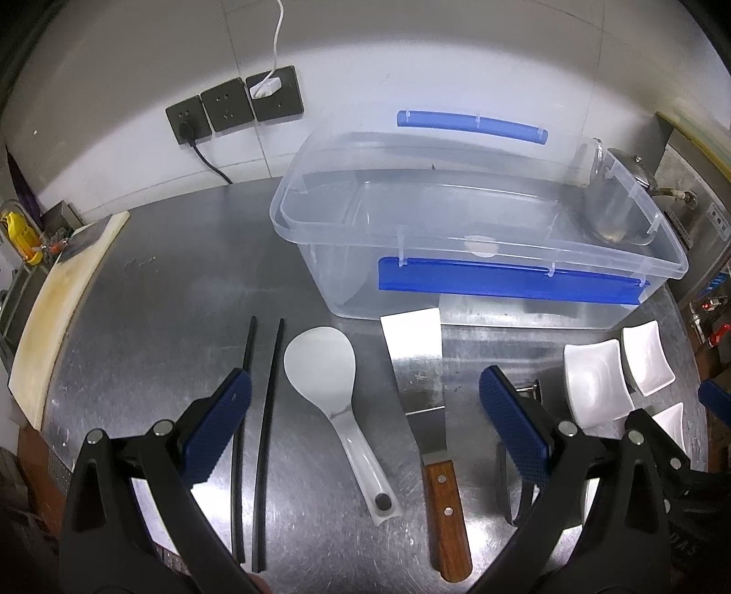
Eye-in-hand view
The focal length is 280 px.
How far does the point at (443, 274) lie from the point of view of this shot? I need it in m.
0.190 m
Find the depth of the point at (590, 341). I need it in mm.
269 mm
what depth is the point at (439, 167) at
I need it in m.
0.454 m
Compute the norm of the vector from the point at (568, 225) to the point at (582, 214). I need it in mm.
57 mm
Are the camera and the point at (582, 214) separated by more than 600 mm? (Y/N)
N
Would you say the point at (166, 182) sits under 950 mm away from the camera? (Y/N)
Y
